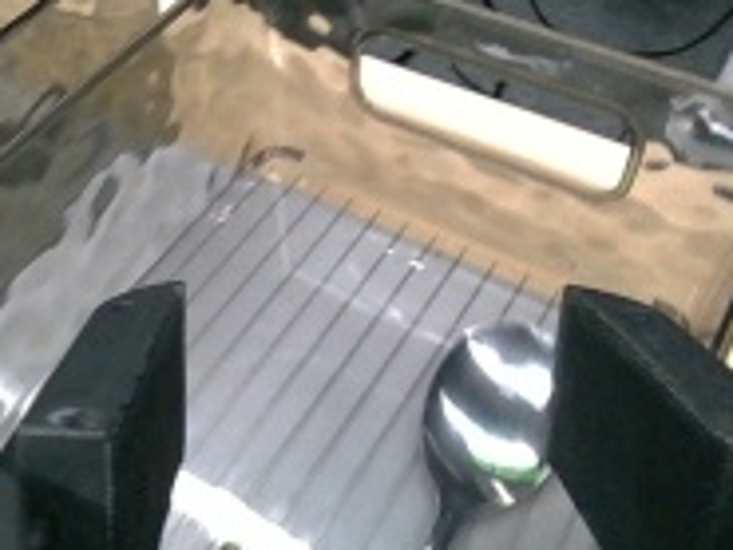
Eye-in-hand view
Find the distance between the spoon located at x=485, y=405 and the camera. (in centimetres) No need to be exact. The camera is 22 cm from the spoon located at x=485, y=405.
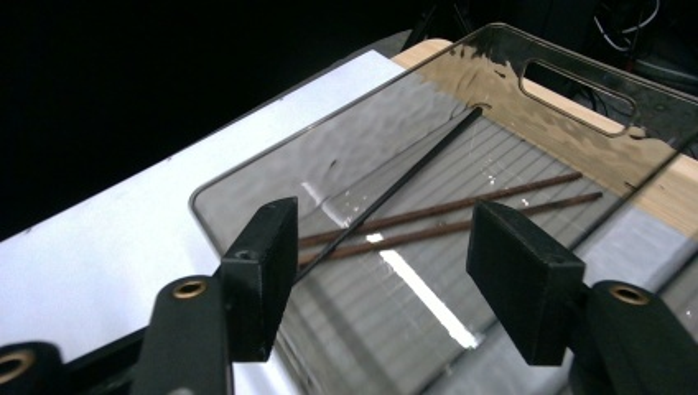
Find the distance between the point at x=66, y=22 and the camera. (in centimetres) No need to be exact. The camera is 37 cm from the point at x=66, y=22.
